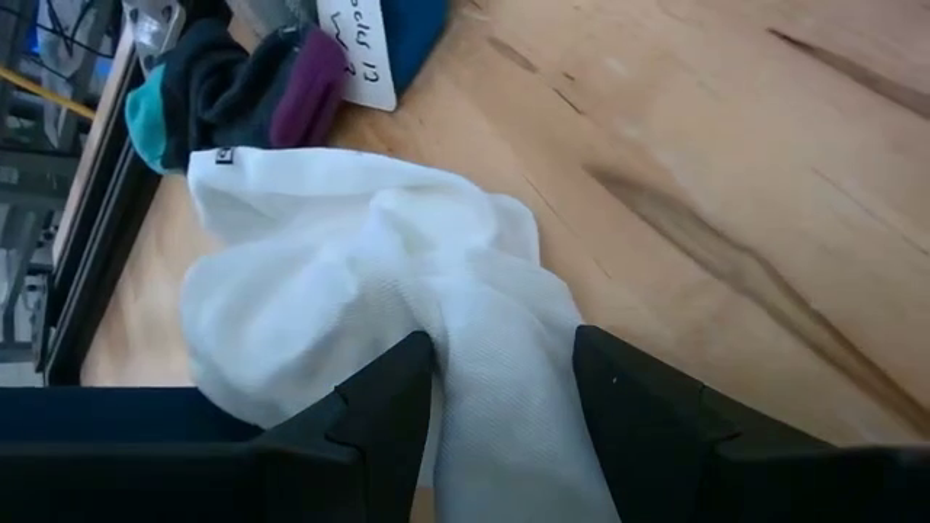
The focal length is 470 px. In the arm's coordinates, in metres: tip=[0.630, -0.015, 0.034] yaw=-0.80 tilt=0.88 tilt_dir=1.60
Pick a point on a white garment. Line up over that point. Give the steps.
White garment: pixel (375, 253)
Spot straight below the gripper: (512, 348)
Error right in the picture ~ -0.030 m
Error up in the picture ~ 0.024 m
Picture right, in the arm's axes = (cos(yaw), sin(yaw)) = (cos(-0.80), sin(-0.80)) = (0.697, -0.717)
Picture up, in the arm's axes = (-sin(yaw), cos(yaw)) = (0.717, 0.697)
Move = error right * picture right + error up * picture up = -0.030 * (0.697, -0.717) + 0.024 * (0.717, 0.697) = (-0.004, 0.038) m
Target = tip + move = (0.630, -0.015) + (-0.004, 0.038) = (0.626, 0.023) m
Length of the move = sqrt((-0.004)**2 + 0.038**2) = 0.038 m
Lined up before the move (within 0.02 m)? 0.038 >= 0.02, so no
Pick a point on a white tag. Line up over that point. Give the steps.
White tag: pixel (372, 84)
Spot straight below the gripper: (512, 348)
Error right in the picture ~ -0.056 m
Error up in the picture ~ 0.090 m
Picture right, in the arm's axes = (cos(yaw), sin(yaw)) = (cos(-0.80), sin(-0.80)) = (0.697, -0.717)
Picture up, in the arm's axes = (-sin(yaw), cos(yaw)) = (0.717, 0.697)
Move = error right * picture right + error up * picture up = -0.056 * (0.697, -0.717) + 0.090 * (0.717, 0.697) = (0.025, 0.103) m
Target = tip + move = (0.630, -0.015) + (0.025, 0.103) = (0.655, 0.088) m
Length of the move = sqrt(0.025**2 + 0.103**2) = 0.106 m
Lined up before the move (within 0.02 m)? 0.106 >= 0.02, so no
